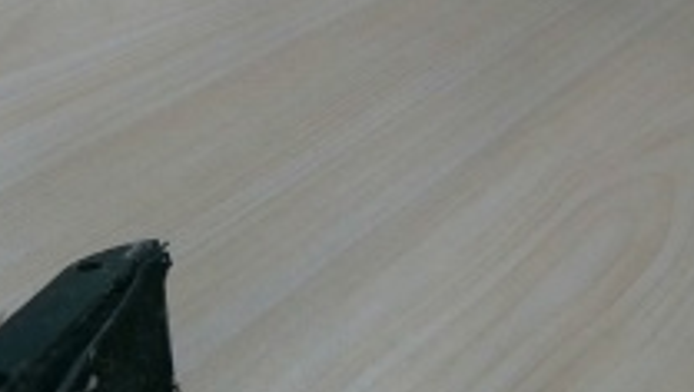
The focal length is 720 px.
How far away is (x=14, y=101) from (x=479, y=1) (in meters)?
0.171

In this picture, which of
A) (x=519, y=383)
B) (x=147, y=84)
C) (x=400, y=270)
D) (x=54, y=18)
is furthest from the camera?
(x=54, y=18)

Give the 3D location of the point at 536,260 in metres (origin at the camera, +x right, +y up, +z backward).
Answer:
(0.052, -0.018, -0.194)

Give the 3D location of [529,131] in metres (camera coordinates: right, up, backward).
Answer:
(0.059, 0.021, -0.232)

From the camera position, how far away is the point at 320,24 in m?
0.267

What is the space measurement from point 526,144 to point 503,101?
0.022 m

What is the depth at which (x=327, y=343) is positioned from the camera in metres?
0.172

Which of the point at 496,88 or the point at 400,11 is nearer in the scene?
the point at 496,88

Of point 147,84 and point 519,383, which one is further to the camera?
point 147,84

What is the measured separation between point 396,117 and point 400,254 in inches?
2.22

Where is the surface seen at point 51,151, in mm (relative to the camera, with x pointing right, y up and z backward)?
(-85, 13, -214)

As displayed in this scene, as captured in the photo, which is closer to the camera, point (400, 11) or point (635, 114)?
point (635, 114)

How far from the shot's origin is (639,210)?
20.9cm

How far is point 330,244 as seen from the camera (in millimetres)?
195

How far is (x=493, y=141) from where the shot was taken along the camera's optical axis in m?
0.227

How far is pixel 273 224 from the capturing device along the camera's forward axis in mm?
198

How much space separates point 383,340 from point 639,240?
8.2cm

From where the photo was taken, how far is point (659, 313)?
18.3 cm

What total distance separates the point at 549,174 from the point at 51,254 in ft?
0.466

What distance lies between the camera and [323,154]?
21.9cm

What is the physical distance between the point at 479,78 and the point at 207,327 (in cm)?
13.1

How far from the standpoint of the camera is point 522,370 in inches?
6.68

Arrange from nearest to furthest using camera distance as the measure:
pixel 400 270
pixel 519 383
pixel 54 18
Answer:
pixel 519 383 < pixel 400 270 < pixel 54 18
